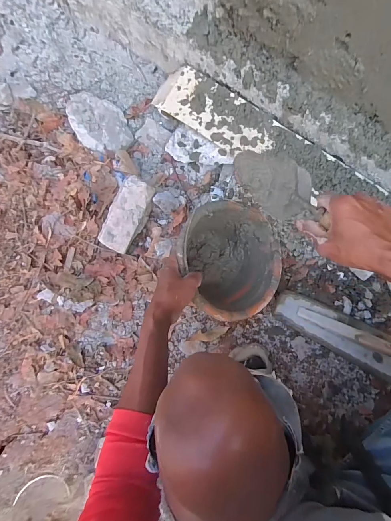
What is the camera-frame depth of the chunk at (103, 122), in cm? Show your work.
Edges: (68, 121), (127, 121)
Real span across the view ≈ 17.6 cm
Span in the image = 127 − 68 = 59 px
Focal length ≈ 290 px
Distance from the camera = focal length × real span / span in the image = 290 × 17.6 / 59 = 86.5 cm
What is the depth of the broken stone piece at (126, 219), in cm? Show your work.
Edges: (145, 182), (110, 249)
Real span across the view ≈ 20.9 cm
Span in the image = √((145 − 110)² + (249 − 182)²) = 76 px
Distance from the camera = focal length × real span / span in the image = 290 × 20.9 / 76 = 79.8 cm
